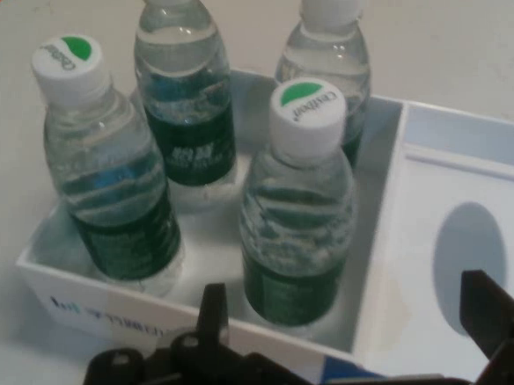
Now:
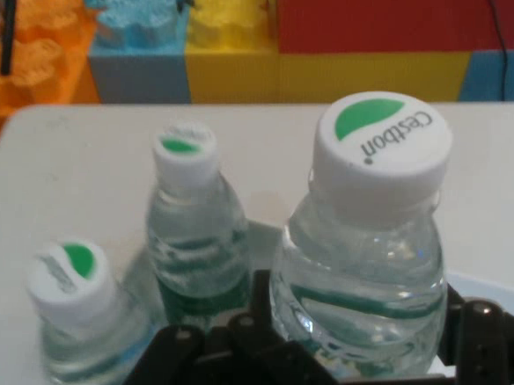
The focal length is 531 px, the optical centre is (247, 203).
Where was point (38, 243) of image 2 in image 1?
[30, 113]
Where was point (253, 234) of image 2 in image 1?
[234, 86]
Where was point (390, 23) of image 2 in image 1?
out of view
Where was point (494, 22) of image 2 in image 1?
out of view
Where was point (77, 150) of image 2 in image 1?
[62, 32]
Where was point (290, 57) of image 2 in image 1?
out of view
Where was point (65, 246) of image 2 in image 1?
[65, 39]
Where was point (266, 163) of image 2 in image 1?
[247, 41]
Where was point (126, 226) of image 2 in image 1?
hidden
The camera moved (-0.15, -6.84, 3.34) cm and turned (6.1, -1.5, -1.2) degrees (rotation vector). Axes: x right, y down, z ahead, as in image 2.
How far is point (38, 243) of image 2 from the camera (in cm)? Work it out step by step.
Same point in image 1: (30, 113)
Lens distortion: small
With the camera's turn undone = (30, 113) rotated by (-6.1, 1.5, 1.2) degrees = (50, 167)
Disparity in y = 167 - 243 = -76 px
Pixels from centre = 167 - 203 = -36 px
Depth = (focal length × move down - pixels from centre × move ahead) / disparity = (531 × (-6.84) - (-36) × 3.34) / (-76) = (-3632.04 - (-120.24)) / (-76) = -3511.8 / (-76) = 46.2 cm
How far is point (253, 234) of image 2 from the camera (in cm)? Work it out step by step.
Same point in image 1: (234, 86)
Lens distortion: small
With the camera's turn undone = (234, 86) rotated by (-6.1, 1.5, 1.2) degrees = (250, 144)
Disparity in y = 144 - 234 = -90 px
Pixels from centre = 144 - 203 = -59 px
Depth = (focal length × move down - pixels from centre × move ahead) / disparity = (531 × (-6.84) - (-59) × 3.34) / (-90) = (-3632.04 - (-197.06)) / (-90) = -3434.98 / (-90) = 38.2 cm
